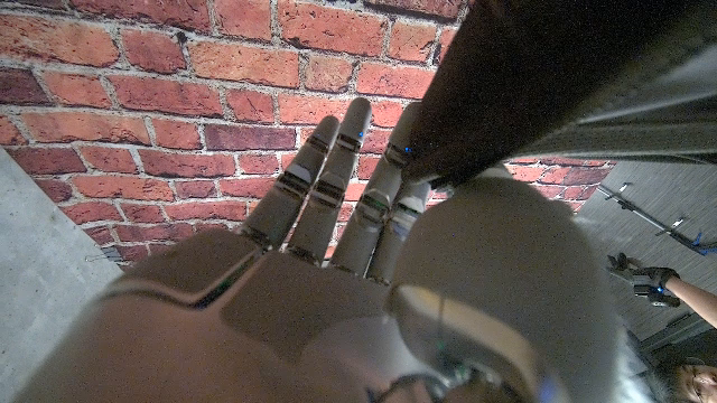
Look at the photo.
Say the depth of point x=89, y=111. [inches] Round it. Somewhere near 18 inches.
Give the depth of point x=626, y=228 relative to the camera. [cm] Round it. That's 163 centimeters.
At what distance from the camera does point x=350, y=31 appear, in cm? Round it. About 45 centimeters.
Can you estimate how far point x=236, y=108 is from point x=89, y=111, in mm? They're about 263 millimeters apart.
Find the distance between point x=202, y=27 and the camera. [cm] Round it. 41 centimeters from the camera.
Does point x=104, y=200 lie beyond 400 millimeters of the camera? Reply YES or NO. YES.
